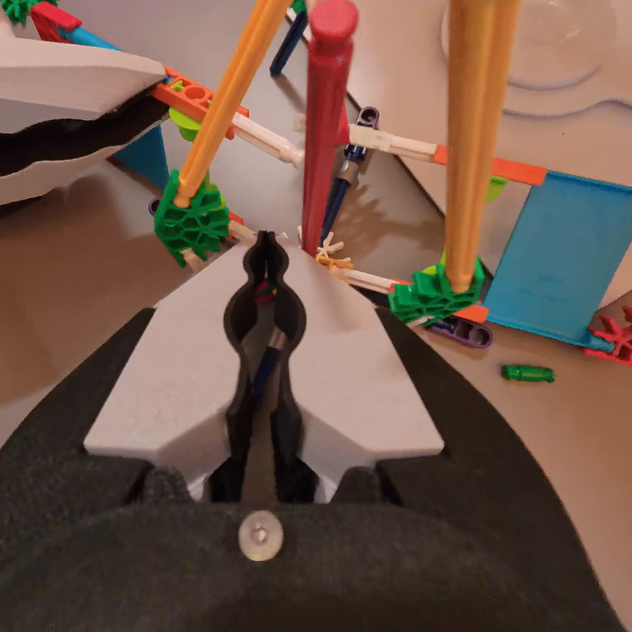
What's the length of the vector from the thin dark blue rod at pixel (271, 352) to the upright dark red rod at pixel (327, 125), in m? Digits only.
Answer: 0.110
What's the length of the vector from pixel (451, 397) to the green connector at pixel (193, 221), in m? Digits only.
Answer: 0.086
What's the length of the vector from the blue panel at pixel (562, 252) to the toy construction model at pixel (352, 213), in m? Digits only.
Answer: 0.080
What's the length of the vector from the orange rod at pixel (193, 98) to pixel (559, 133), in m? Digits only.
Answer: 0.161
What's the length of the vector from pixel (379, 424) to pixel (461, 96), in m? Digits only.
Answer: 0.055
